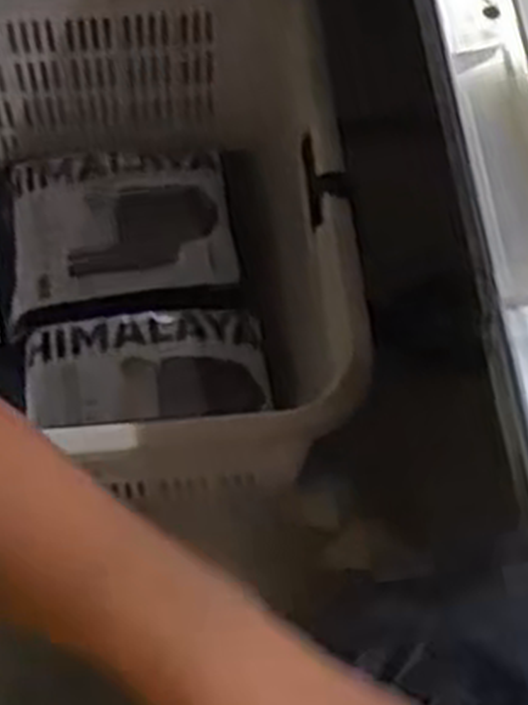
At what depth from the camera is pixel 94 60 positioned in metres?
1.41

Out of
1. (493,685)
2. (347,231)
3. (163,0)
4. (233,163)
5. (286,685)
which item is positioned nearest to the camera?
(286,685)

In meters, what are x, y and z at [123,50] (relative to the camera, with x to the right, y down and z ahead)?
(-0.155, -0.330, 1.391)

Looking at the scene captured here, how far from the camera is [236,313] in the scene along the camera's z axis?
1393 mm

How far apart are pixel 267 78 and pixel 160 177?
165 mm

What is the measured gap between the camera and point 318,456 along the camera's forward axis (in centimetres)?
161.5

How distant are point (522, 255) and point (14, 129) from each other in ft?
3.11

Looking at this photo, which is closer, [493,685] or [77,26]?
[493,685]

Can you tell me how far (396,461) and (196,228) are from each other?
411 millimetres

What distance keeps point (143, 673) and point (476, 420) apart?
4.091 feet

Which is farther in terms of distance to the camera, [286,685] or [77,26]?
[77,26]

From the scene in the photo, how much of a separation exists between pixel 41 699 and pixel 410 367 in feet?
1.90

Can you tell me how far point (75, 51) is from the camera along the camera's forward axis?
1.39 m

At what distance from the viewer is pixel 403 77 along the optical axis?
1871 mm

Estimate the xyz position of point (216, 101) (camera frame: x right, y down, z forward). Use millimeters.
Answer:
(-56, -292, 1478)

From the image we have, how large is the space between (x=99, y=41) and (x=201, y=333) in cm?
33.4

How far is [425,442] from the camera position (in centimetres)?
157.7

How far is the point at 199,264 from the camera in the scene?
1.39 meters

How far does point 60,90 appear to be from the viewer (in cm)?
144.2

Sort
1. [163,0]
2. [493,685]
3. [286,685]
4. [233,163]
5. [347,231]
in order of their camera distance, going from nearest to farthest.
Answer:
[286,685] < [493,685] < [347,231] < [163,0] < [233,163]

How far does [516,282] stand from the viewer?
2.204ft

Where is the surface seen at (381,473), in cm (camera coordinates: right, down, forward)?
(15.1, 15.6, 159.4)
